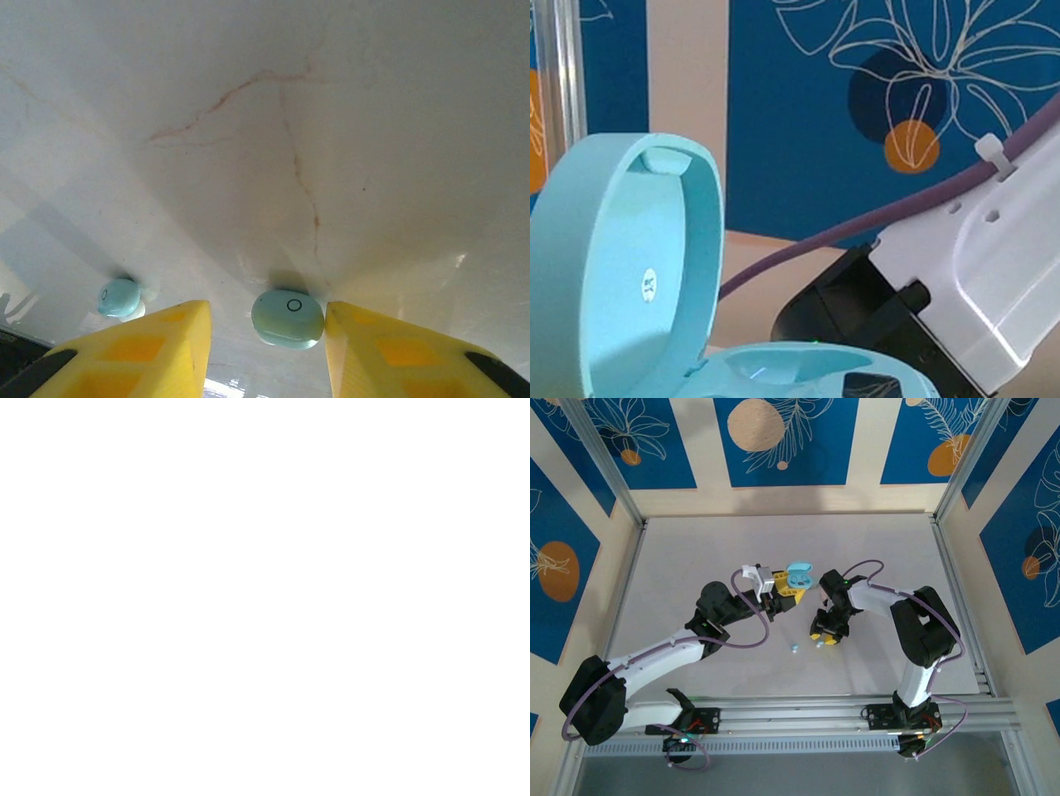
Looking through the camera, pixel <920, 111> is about 658 millimeters away.
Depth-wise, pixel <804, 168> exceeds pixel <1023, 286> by 518 millimeters.
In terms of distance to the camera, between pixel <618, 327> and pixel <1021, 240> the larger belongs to pixel <1021, 240>.
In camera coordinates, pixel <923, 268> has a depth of 207 millimeters.
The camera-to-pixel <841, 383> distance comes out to 88 millimeters.
